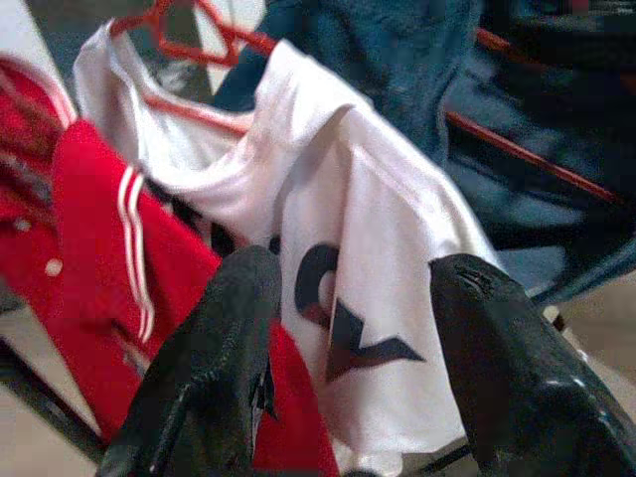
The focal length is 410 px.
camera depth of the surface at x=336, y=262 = 25.0 cm.
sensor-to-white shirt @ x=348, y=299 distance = 23.8 cm.
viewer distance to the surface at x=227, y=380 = 6.2 cm.
